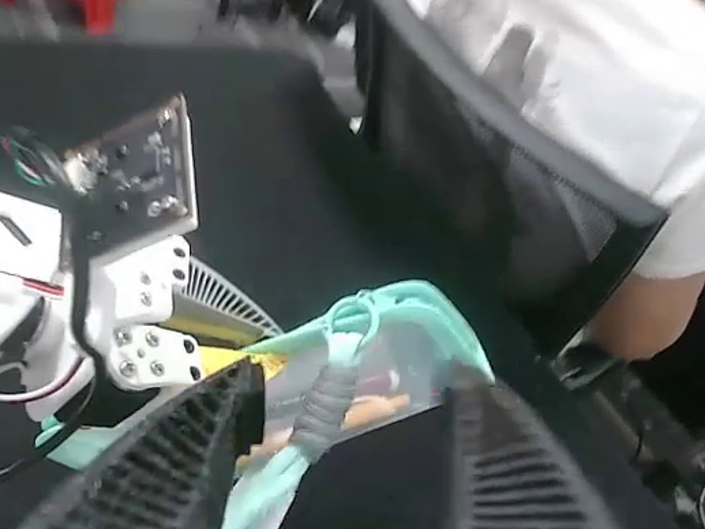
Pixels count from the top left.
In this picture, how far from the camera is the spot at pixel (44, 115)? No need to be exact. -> It's 57 centimeters away.
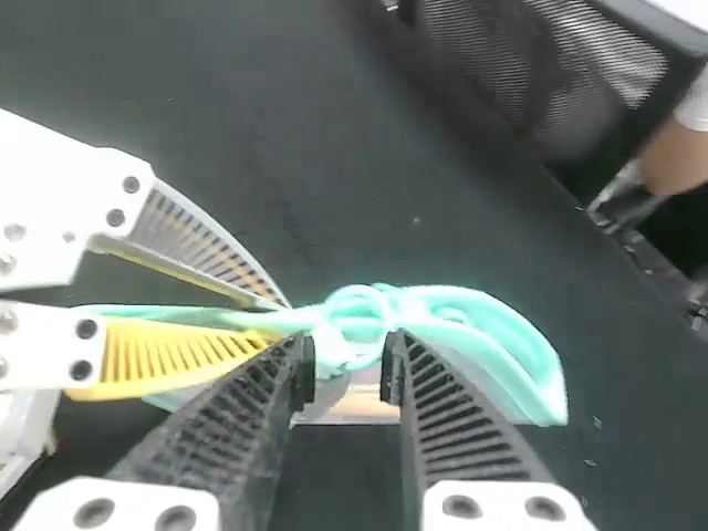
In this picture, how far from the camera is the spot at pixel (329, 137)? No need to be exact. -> It's 45 centimeters away.
